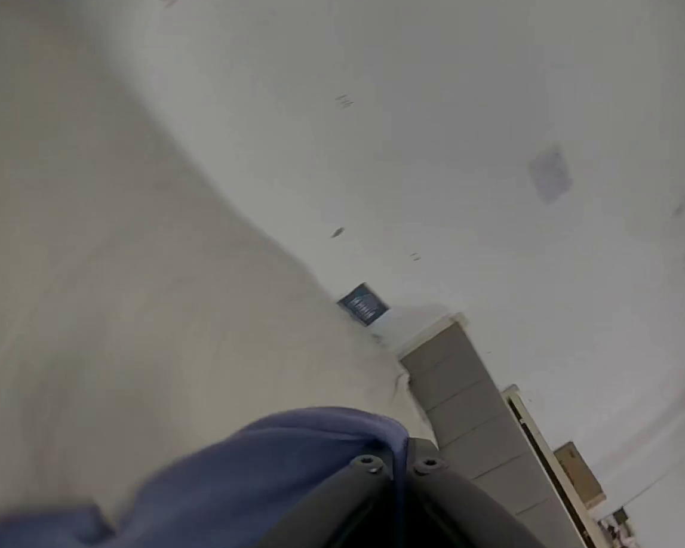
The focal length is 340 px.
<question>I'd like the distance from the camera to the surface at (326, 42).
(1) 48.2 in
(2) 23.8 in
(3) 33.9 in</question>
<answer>(3) 33.9 in</answer>
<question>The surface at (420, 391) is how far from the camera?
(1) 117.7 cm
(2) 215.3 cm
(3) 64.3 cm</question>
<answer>(1) 117.7 cm</answer>
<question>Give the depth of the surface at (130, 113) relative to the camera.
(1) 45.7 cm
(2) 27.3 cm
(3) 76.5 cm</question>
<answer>(3) 76.5 cm</answer>
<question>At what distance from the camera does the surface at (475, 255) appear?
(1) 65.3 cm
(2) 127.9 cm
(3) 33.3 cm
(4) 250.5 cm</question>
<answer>(2) 127.9 cm</answer>
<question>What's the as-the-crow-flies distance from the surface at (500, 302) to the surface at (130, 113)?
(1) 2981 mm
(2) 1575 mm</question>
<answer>(2) 1575 mm</answer>
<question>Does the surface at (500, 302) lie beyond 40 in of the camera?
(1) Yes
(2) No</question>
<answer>(1) Yes</answer>
